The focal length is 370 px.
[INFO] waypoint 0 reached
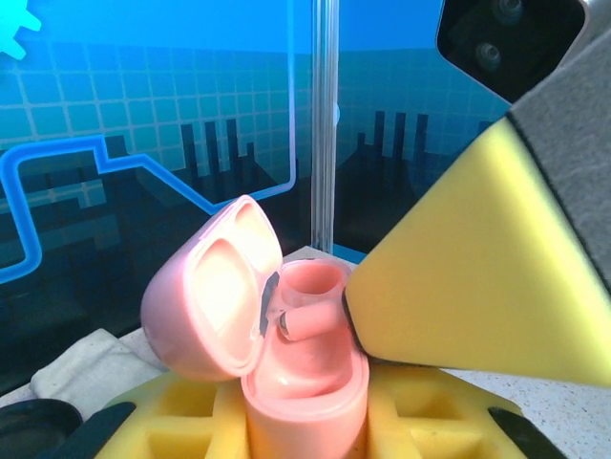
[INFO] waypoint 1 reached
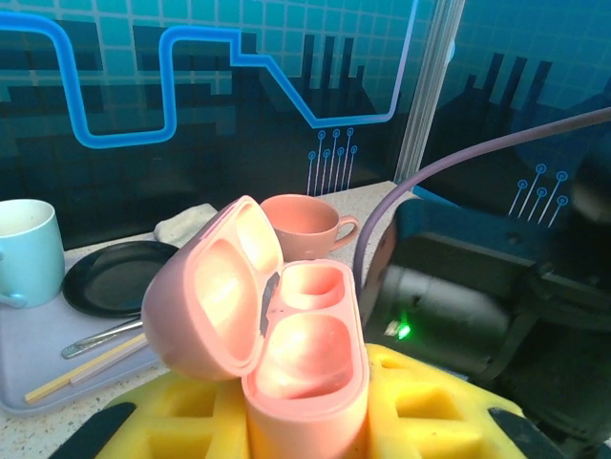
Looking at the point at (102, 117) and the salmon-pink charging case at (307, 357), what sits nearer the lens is the salmon-pink charging case at (307, 357).
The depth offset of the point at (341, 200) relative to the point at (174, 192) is 17 cm.
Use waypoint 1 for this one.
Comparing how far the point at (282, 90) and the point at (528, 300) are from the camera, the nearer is the point at (528, 300).
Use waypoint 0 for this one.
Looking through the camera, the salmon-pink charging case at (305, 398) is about 6 cm away.
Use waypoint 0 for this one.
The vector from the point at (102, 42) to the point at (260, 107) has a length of 27 cm.
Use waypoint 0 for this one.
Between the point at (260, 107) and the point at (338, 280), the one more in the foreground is the point at (338, 280).
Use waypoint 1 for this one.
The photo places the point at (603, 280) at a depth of 13 cm.
